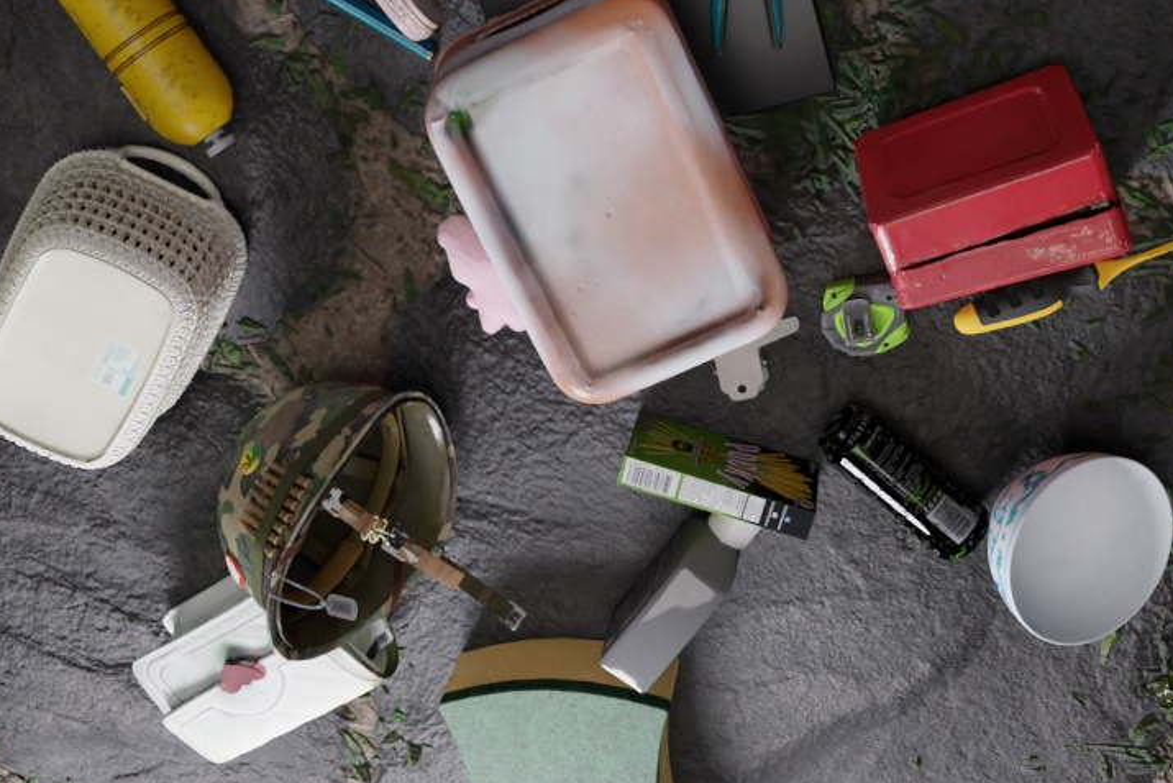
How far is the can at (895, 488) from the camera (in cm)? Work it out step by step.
Opposite edges: (830, 419), (977, 544)
Physical size ≈ 14.7 cm
Size in pixels = √((977 − 830)² + (544 − 419)²) = 193 px
Focal length ≈ 1510 px
Distance = focal length × physical size / size in pixels = 1510 × 14.7 / 193 = 115.0 cm
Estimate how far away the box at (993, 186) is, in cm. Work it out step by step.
Opposite edges: (871, 235), (1105, 156)
Physical size ≈ 16.7 cm
Size in pixels = √((1105 − 871)² + (235 − 156)²) = 247 px
Distance = focal length × physical size / size in pixels = 1510 × 16.7 / 247 = 102.1 cm
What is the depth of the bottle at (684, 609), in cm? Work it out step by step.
Opposite edges: (738, 519), (617, 679)
Physical size ≈ 16.0 cm
Size in pixels = √((738 − 617)² + (679 − 519)²) = 201 px
Distance = focal length × physical size / size in pixels = 1510 × 16.0 / 201 = 120.2 cm
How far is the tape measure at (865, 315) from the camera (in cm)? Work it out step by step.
Opposite edges: (820, 316), (907, 317)
Physical size ≈ 6.4 cm
Size in pixels = √((907 − 820)² + (317 − 316)²) = 87 px
Distance = focal length × physical size / size in pixels = 1510 × 6.4 / 87 = 111.1 cm
